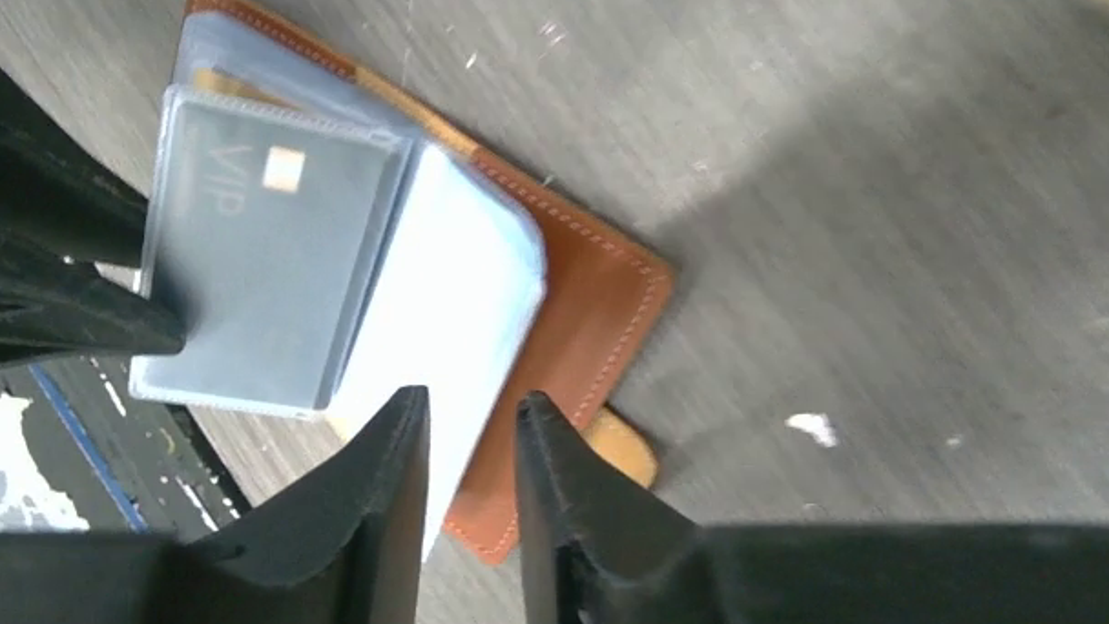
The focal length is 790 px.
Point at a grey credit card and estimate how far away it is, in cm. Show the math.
Pixel: (274, 177)
Edges: (147, 237), (367, 288)
Apparent size = sqrt((367 - 147)^2 + (288 - 237)^2) = 226 px
Real size: about 5.6 cm
Distance = focal length * real size / apparent size = 790 * 5.6 / 226 = 19.6 cm
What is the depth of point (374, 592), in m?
0.070
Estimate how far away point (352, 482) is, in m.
0.096
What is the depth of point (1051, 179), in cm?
14.1
